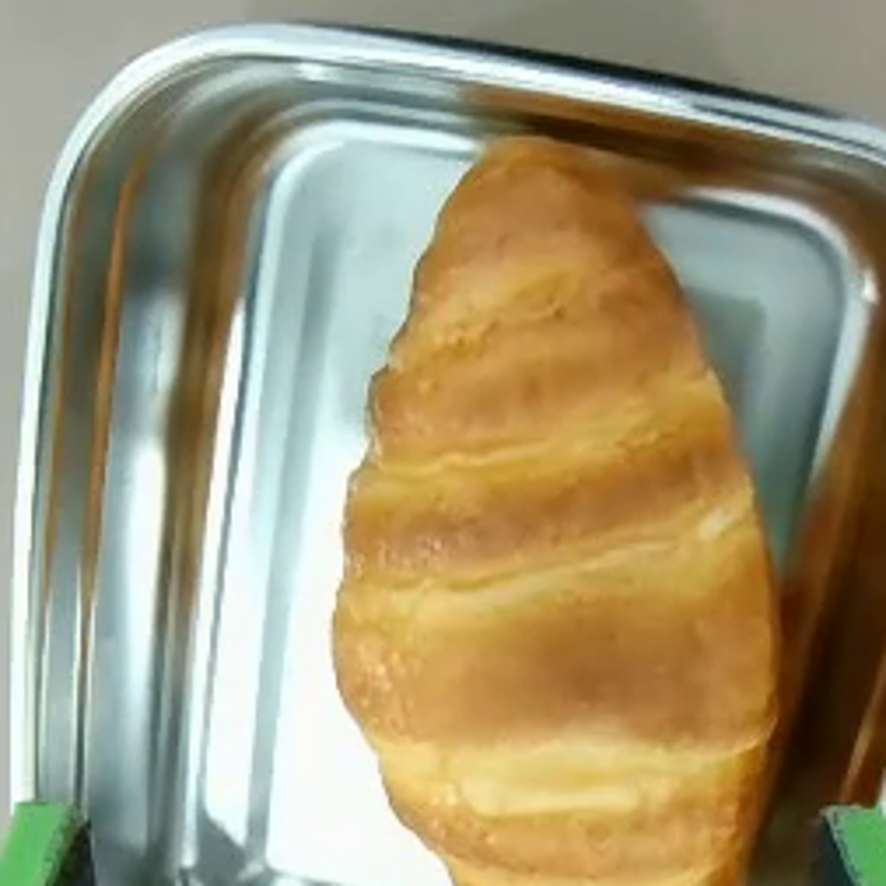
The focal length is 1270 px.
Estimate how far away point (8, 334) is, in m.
0.223
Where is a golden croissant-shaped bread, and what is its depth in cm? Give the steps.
Pixel: (551, 632)
Edges: (344, 577), (772, 577)
Size in pixels = 772 - 344 = 428 px
Real size ≈ 6.1 cm
Depth = focal length * real size / size in pixels = 1270 * 6.1 / 428 = 18.1 cm
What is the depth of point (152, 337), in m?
0.190
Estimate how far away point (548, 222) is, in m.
0.175
